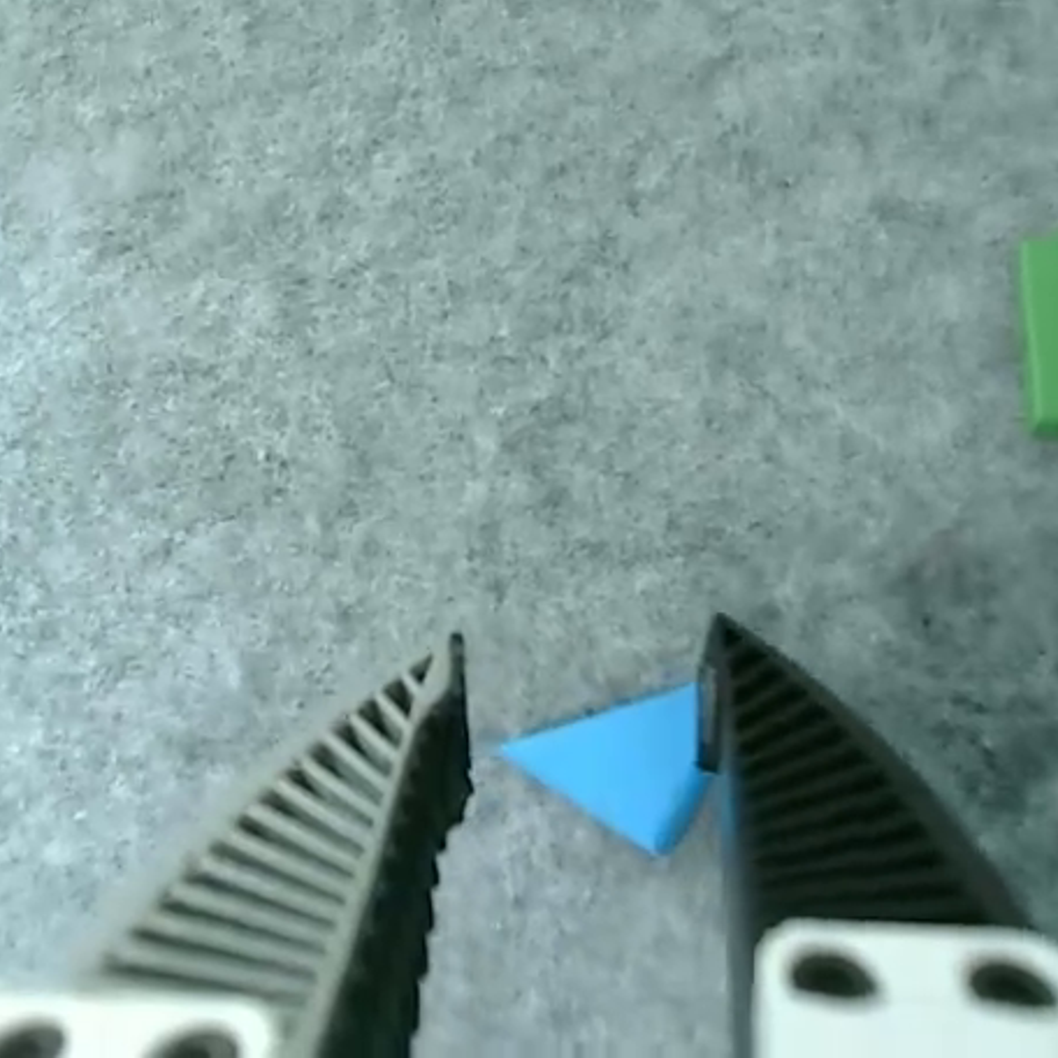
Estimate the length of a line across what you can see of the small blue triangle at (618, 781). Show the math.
True size ≈ 2.2 cm
Edge pixels: (596, 715), (639, 845)
Size in the image = √((639 − 596)² + (845 − 715)²) = 137 px
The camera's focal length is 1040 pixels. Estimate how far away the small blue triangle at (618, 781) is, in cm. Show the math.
Depth = focal length × true size ÷ size in the image = 1040 × 2.2 ÷ 137 = 16.7 cm
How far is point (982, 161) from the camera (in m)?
0.199
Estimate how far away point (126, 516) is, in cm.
23.8
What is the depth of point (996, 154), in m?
0.199
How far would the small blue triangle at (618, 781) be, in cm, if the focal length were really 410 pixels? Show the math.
Depth = focal length × true size ÷ size in the image = 410 × 2.2 ÷ 137 = 6.6 cm
